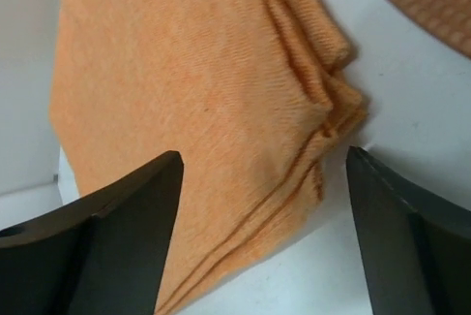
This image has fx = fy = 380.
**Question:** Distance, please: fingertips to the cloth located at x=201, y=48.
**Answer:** 0.095 metres.

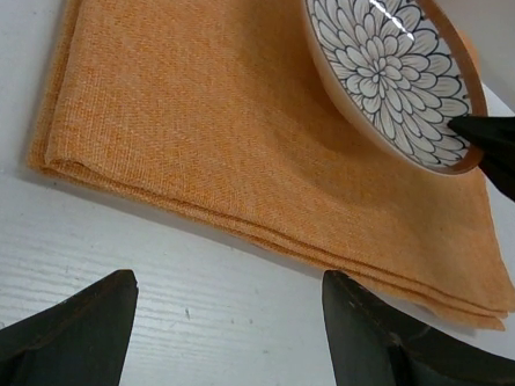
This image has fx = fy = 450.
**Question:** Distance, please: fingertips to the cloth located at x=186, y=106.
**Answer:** 0.148 metres.

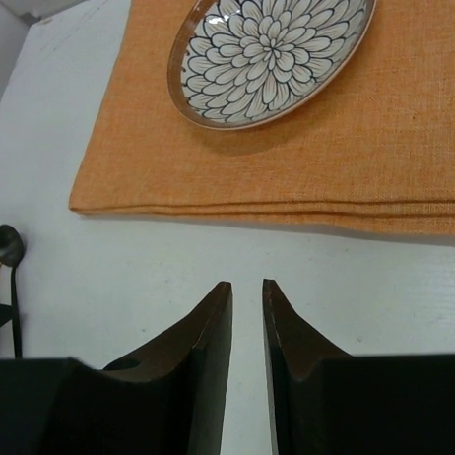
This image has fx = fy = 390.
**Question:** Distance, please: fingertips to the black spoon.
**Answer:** 0.439 metres.

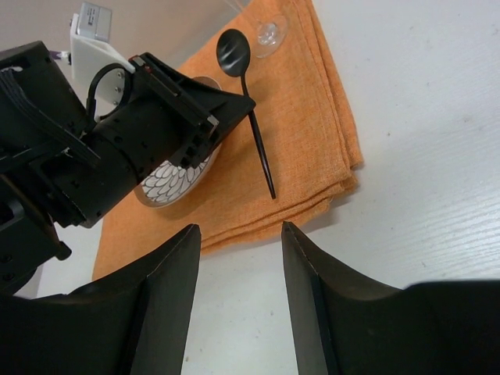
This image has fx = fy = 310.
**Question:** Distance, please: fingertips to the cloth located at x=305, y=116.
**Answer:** 0.217 metres.

